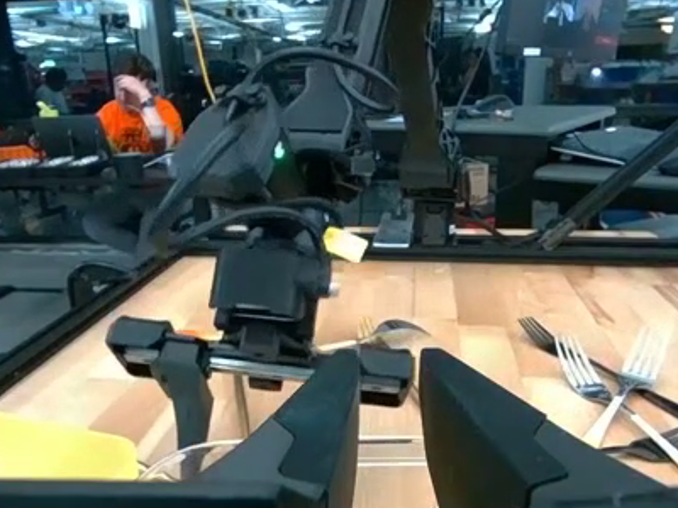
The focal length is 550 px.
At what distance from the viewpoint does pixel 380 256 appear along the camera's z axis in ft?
2.507

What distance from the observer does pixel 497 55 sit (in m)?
1.025

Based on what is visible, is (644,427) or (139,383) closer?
(644,427)

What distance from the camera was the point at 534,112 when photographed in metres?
1.346

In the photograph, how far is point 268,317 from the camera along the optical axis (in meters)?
0.318

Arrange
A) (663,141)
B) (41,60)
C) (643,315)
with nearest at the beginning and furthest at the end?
(643,315), (663,141), (41,60)

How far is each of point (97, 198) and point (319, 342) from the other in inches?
111.55

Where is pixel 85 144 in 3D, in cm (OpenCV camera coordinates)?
(-115.8, -49.8, 251.0)

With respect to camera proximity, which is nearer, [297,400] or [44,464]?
[297,400]

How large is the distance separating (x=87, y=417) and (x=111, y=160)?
2.137 metres

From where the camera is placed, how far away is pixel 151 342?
0.314 meters

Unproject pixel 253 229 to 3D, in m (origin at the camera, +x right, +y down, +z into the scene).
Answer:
(-0.052, -0.015, 0.334)

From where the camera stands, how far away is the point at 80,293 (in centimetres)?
66.5

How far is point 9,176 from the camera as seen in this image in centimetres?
228.8

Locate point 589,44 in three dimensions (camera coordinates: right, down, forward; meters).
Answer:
(0.542, -0.453, 1.202)

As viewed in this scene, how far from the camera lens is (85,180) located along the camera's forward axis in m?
2.269

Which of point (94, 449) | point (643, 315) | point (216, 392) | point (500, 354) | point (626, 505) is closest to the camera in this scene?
point (626, 505)

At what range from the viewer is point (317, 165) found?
14.55 inches

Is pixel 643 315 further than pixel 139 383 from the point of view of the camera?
Yes

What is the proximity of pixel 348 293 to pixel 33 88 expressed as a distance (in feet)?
13.037

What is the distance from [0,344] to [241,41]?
228.1 centimetres

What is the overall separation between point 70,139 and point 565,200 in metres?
2.269

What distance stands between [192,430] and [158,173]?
86.87 inches
